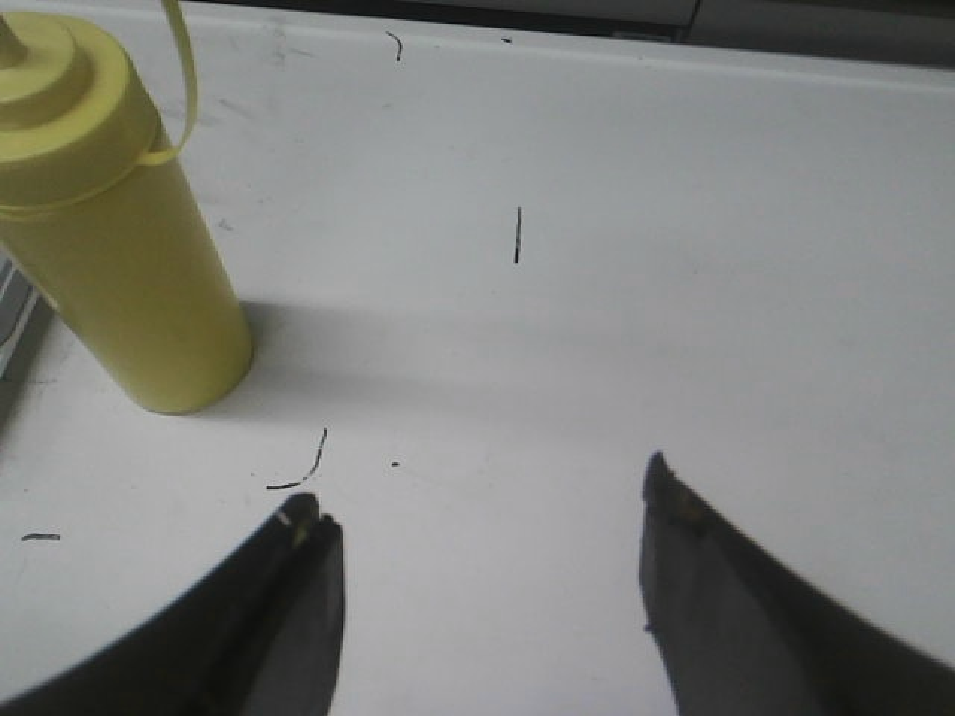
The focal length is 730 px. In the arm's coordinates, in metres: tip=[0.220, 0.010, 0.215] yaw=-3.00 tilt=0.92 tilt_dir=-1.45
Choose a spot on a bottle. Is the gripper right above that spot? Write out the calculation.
Bottle: pixel (105, 230)
Spot straight below the gripper: (477, 700)
Offset right in the image ~ -0.115 m
Offset up in the image ~ 0.116 m
Image right, in the arm's axes = (cos(yaw), sin(yaw)) = (cos(-3.00), sin(-3.00)) = (-0.990, -0.141)
Image up, in the arm's axes = (-sin(yaw), cos(yaw)) = (0.141, -0.990)
Move = offset right * image right + offset up * image up = -0.115 * (-0.990, -0.141) + 0.116 * (0.141, -0.990) = (0.130, -0.099) m
Goal = tip + move = (0.220, 0.010) + (0.130, -0.099) = (0.350, -0.089) m
Distance to move = sqrt(0.130**2 + (-0.099)**2) = 0.163 m
Lined up (within 0.02 m)? 0.163 >= 0.02, so no
